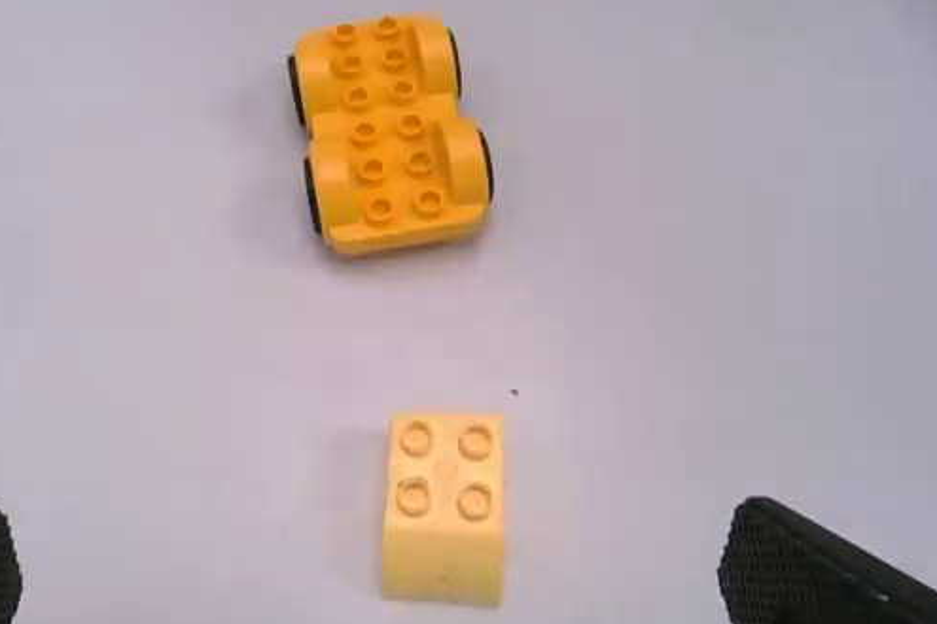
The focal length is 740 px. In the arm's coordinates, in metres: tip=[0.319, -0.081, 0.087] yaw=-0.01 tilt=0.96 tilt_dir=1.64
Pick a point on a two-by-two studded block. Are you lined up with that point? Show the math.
Two-by-two studded block: pixel (443, 541)
Where the gripper would land, going straight down: (428, 616)
Offset right in the image ≈ 0.007 m
Offset up in the image ≈ 0.016 m
Image right, in the arm's axes = (cos(yaw), sin(yaw)) = (cos(-0.01), sin(-0.01)) = (1.000, -0.010)
Image up, in the arm's axes = (-sin(yaw), cos(yaw)) = (0.010, 1.000)
Move = offset right × image right + offset up × image up = 0.007 × (1.000, -0.010) + 0.016 × (0.010, 1.000) = (0.007, 0.016) m
New position = tip + move = (0.319, -0.081) + (0.007, 0.016) = (0.326, -0.065) m
Distance to move = √(0.007² + 0.016²) = 0.017 m
Lined up (within 0.02 m)? 0.017 < 0.02, so yes
